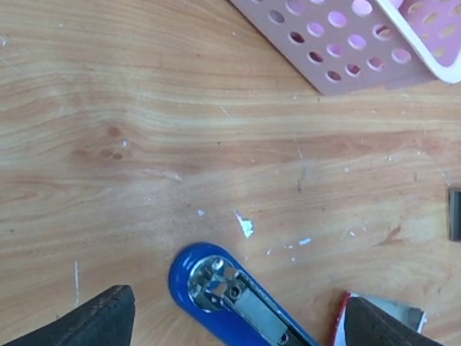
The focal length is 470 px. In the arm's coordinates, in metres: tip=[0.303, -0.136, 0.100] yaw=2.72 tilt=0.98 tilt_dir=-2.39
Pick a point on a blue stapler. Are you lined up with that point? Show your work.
Blue stapler: pixel (210, 283)
Going straight down, the gripper lands at: (144, 280)
Gap right in the image ≈ 0.030 m
Gap up in the image ≈ -0.001 m
Image right, in the arm's axes = (cos(yaw), sin(yaw)) = (cos(2.72), sin(2.72)) = (-0.912, 0.409)
Image up, in the arm's axes = (-sin(yaw), cos(yaw)) = (-0.409, -0.912)
Move = gap right * image right + gap up * image up = 0.030 * (-0.912, 0.409) + (-0.001) * (-0.409, -0.912) = (-0.027, 0.013) m
Target = tip + move = (0.303, -0.136) + (-0.027, 0.013) = (0.276, -0.123) m
Distance to move = sqrt((-0.027)^2 + 0.013^2) = 0.030 m
Lined up (within 0.02 m)? 0.030 >= 0.02, so no
